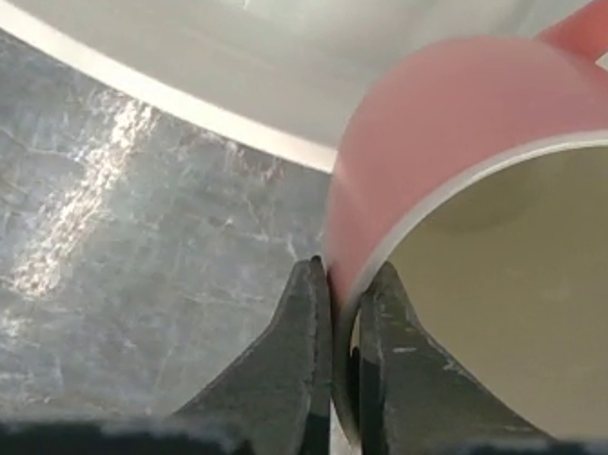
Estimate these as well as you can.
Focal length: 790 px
Pixel 109,205 has a depth from the camera of 32.4 centimetres.
Pixel 425,178 has a depth from the camera of 11.4 centimetres.
Pixel 416,396 has a depth from the camera of 8.5 centimetres.
